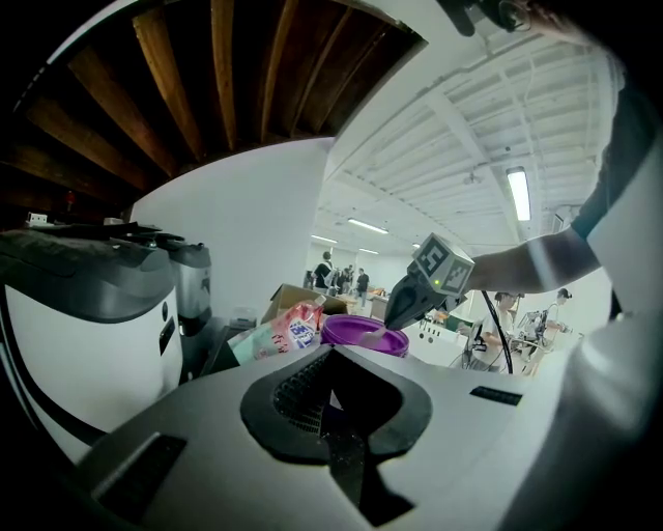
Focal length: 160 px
Quick one: depth of the point at (x=300, y=239)? A rough figure will do. Say it as you would aloud.

fifty-nine inches

How much depth separates the point at (x=233, y=343) from the point at (x=405, y=204)? A rough figure will do. Say it as you would aloud.

ninety-seven inches

Is the point at (x=226, y=150) at a shallower depth than the point at (x=368, y=273)? (Y/N)

Y

What distance is the point at (x=428, y=303) from the camera at? A rough figure will do. Say it as you would aloud.

ten inches

Please tell me the depth of the point at (x=380, y=124) as seen from the camera. A rough figure will do. Say it as you would aloud.

forty inches

Work out how far the point at (x=300, y=239) is from the point at (x=226, y=150). A rough figure will do. Say it as you would aloud.

forty-two inches

